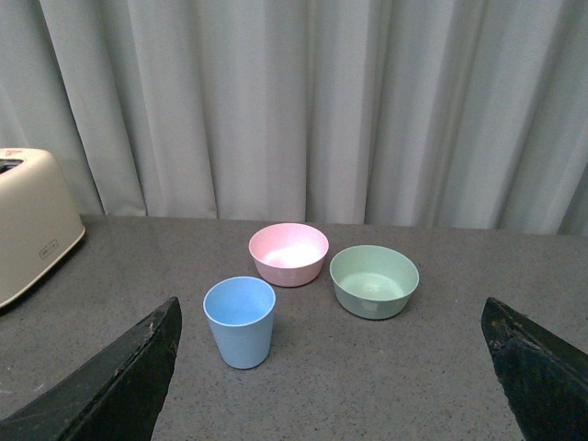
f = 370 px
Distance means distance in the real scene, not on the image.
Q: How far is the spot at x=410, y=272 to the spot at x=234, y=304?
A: My estimate is 241 mm.
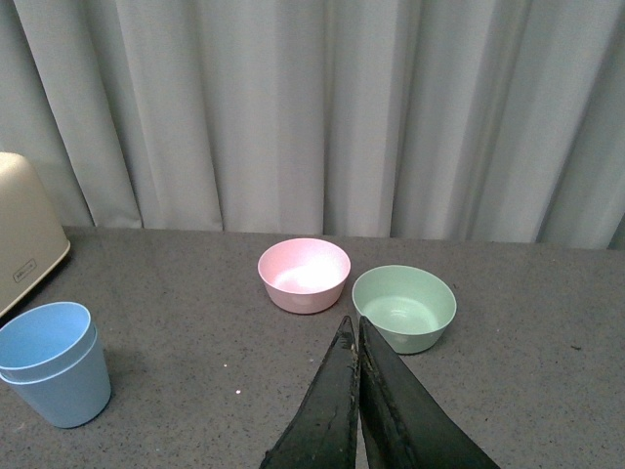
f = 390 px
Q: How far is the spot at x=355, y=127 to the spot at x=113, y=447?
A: My estimate is 480 mm.
